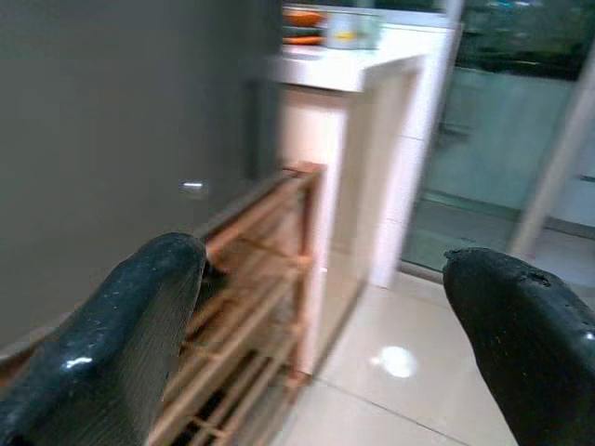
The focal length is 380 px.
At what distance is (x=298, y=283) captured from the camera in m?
0.769

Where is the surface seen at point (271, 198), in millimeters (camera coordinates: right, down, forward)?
(-39, -32, 564)

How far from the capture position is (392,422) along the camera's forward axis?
35.13 inches

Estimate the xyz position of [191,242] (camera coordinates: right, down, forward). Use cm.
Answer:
(-2.6, 0.5, 9.1)

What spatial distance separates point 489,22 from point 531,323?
1171 mm

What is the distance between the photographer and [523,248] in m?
1.167

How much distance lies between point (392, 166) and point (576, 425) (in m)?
1.059

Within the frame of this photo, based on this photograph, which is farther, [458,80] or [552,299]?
[458,80]

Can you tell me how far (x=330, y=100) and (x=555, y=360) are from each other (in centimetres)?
56.9

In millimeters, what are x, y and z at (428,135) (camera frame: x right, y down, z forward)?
(360, -234, 1044)

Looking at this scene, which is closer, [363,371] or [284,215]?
[284,215]

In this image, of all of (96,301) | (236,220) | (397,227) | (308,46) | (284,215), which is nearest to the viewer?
(96,301)

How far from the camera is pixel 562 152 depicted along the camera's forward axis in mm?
1013

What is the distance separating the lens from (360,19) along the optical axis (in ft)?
2.885

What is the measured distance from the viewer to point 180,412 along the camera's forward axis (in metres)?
0.470

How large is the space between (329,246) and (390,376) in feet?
1.532

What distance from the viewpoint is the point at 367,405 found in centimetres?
92.5

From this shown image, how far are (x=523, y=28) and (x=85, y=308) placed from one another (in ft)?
3.985

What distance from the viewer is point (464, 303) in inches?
3.63

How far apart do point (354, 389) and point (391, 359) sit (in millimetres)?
151

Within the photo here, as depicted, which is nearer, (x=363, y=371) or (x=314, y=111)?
(x=314, y=111)

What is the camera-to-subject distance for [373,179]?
3.005ft

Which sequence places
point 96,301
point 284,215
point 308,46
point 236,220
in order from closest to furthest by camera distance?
point 96,301, point 236,220, point 284,215, point 308,46
